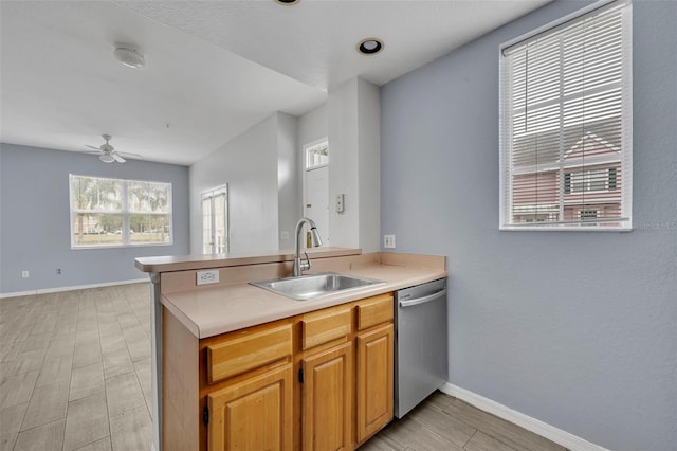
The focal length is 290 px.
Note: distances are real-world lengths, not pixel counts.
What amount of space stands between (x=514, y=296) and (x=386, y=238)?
107 cm

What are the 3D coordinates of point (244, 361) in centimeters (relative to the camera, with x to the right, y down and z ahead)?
(-36, 53, 112)

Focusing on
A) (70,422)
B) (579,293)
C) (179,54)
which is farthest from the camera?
(179,54)

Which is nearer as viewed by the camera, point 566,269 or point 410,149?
point 566,269

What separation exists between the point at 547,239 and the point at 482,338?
2.55 feet

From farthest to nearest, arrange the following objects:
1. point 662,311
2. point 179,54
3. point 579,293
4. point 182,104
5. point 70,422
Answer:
point 182,104
point 179,54
point 70,422
point 579,293
point 662,311

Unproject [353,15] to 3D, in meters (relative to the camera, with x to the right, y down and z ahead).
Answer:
(0.09, -1.26, 1.73)

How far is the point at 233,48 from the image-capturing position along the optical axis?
2021 mm

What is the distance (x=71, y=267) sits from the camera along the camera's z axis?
5.76 m

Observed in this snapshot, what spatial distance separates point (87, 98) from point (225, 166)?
2.22m

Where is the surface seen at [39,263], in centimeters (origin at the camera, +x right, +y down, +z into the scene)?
(-567, 71, 547)

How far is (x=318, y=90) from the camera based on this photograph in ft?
11.3

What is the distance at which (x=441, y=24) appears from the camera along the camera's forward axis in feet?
6.02

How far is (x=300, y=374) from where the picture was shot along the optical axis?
4.29 feet

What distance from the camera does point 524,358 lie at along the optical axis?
178 centimetres

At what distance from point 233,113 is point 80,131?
2.73 meters

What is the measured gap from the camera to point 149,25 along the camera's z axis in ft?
7.31

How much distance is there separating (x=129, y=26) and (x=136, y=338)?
10.1 feet

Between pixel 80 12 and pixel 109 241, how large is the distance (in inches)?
218

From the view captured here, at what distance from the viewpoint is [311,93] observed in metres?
3.52

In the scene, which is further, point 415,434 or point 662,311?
point 415,434

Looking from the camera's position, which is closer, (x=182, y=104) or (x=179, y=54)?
(x=179, y=54)

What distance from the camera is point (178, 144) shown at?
5418 millimetres
